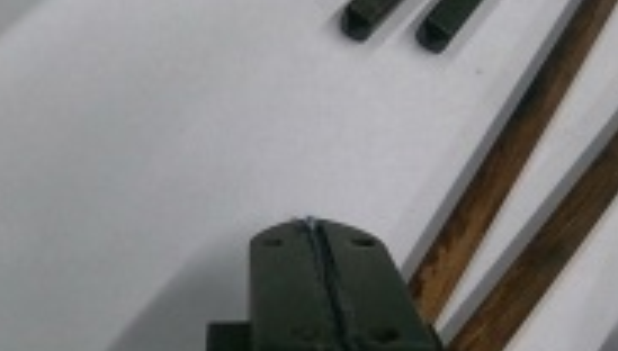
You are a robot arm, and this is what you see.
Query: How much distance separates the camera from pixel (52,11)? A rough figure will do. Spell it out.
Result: Thirteen centimetres.
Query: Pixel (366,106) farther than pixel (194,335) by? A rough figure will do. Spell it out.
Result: Two centimetres.
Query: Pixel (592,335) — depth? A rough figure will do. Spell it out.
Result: Twelve centimetres.
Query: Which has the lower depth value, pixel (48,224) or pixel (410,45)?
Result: Pixel (48,224).
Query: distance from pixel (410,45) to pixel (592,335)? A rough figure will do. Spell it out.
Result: Six centimetres.
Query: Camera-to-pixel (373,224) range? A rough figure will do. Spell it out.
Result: Twelve centimetres.
